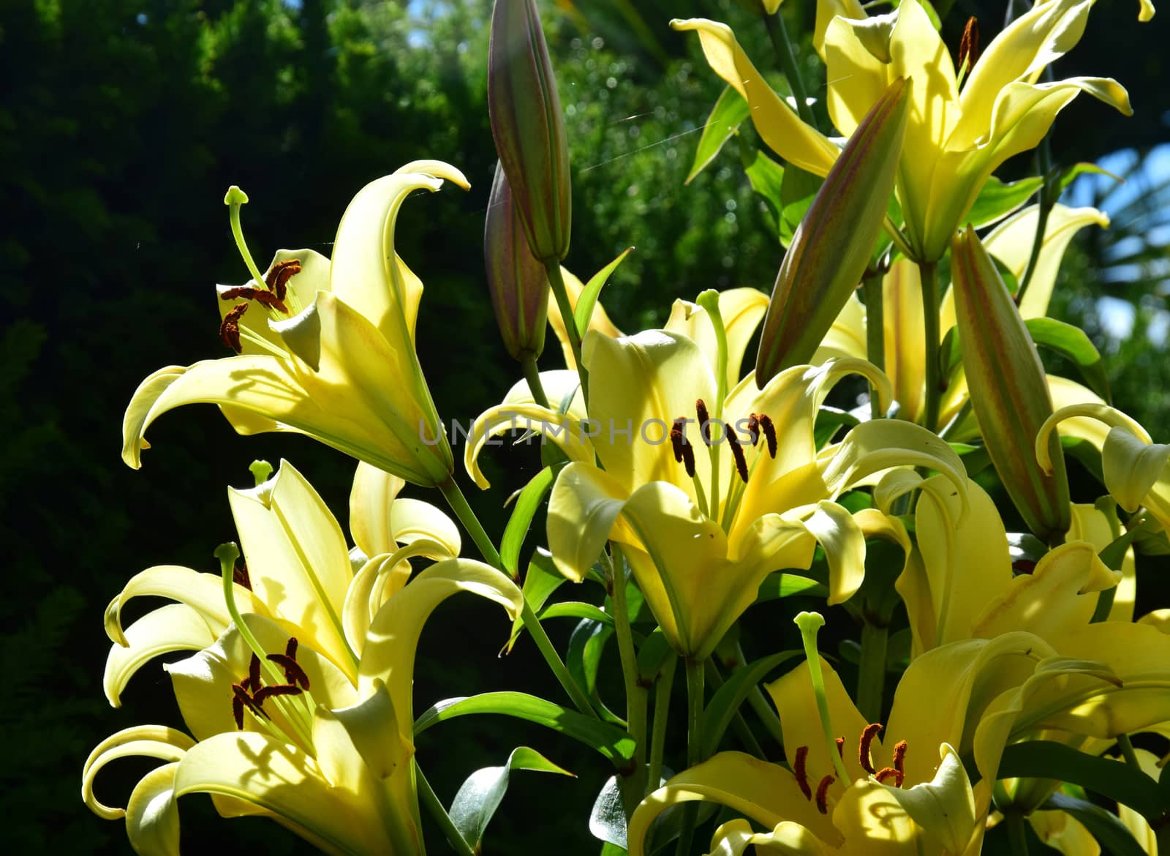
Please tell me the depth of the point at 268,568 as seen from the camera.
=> In this image, the depth of the point at 268,568 is roughly 63.9 cm.
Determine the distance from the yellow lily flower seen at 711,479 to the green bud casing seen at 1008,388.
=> As the crow flies, the yellow lily flower seen at 711,479 to the green bud casing seen at 1008,388 is 12.3 cm.
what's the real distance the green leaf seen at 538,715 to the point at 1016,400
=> The 3D distance between the green leaf seen at 538,715 and the point at 1016,400 comes to 21.7 cm.
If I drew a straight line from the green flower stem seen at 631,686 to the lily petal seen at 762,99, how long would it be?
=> The direct distance between the green flower stem seen at 631,686 and the lily petal seen at 762,99 works out to 23.5 cm.
